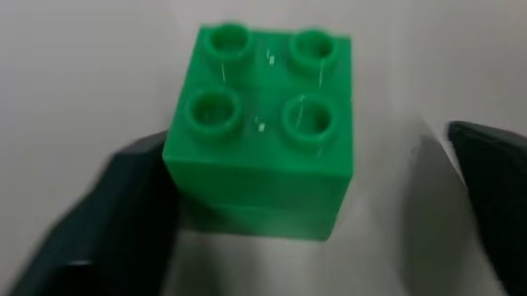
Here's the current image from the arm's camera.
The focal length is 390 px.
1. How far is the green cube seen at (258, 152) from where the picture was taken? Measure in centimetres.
6.7 cm
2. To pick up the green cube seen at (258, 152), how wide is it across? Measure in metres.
0.032 m
